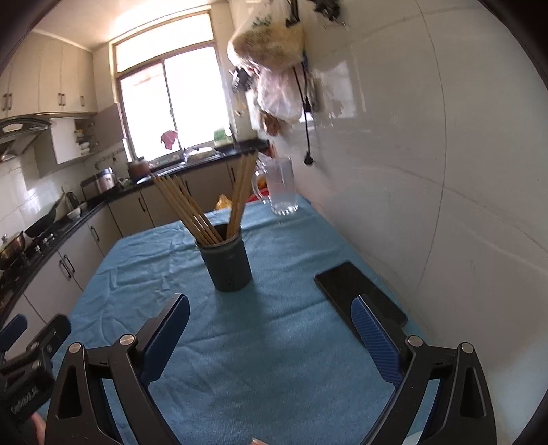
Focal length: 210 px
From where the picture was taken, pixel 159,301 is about 36.0 cm away.
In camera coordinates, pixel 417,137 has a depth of 26.9 cm.
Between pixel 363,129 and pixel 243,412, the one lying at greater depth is pixel 363,129.
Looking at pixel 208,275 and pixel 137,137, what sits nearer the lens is pixel 208,275.
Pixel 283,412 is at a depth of 17.1 cm.
